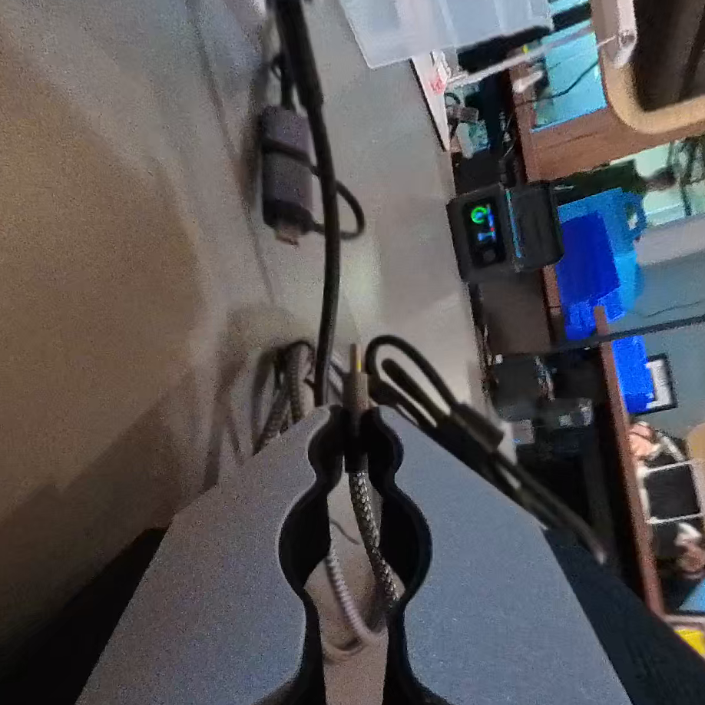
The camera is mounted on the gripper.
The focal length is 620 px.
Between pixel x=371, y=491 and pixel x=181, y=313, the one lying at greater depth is pixel x=371, y=491.
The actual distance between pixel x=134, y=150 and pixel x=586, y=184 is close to 3.600 meters.
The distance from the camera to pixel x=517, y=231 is 0.595 meters.
